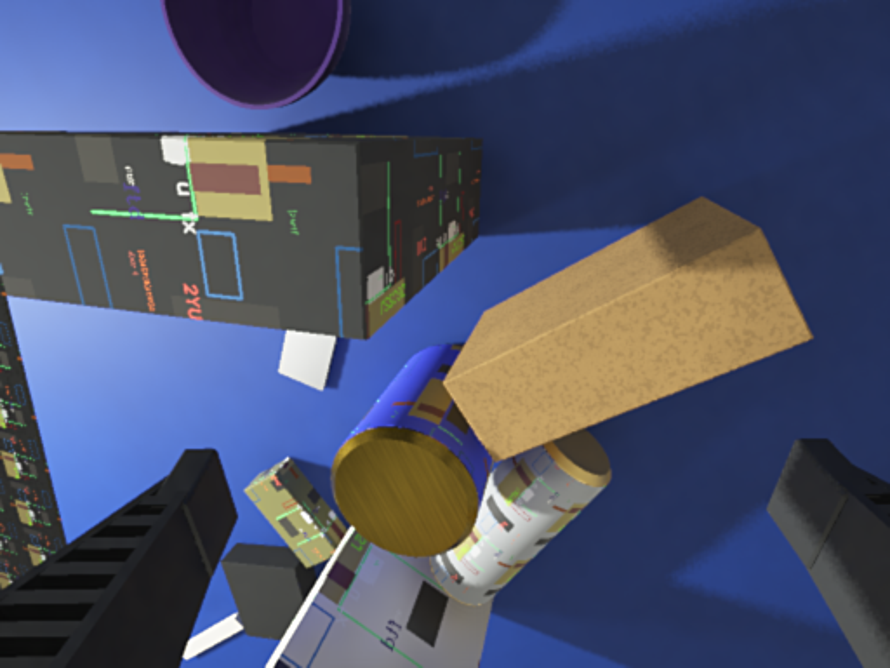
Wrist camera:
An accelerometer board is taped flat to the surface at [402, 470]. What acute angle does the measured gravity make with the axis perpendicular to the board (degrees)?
0°

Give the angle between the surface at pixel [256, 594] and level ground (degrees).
0°

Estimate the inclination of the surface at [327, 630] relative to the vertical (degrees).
0°

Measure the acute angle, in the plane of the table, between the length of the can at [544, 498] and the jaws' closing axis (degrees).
58°

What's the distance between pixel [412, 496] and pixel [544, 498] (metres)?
0.088 m

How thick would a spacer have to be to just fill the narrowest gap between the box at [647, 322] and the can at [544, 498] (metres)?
0.024 m

